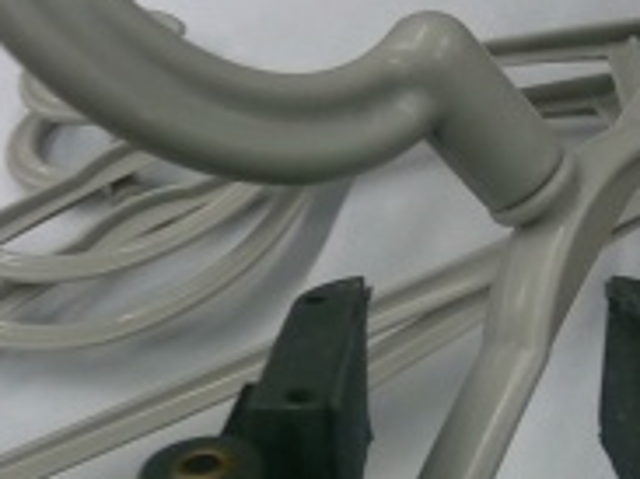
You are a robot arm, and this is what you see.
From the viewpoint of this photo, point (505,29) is 30.1 centimetres away.
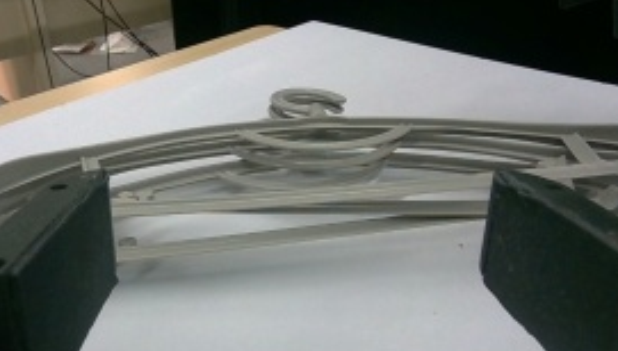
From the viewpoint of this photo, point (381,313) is 26.2 centimetres away.
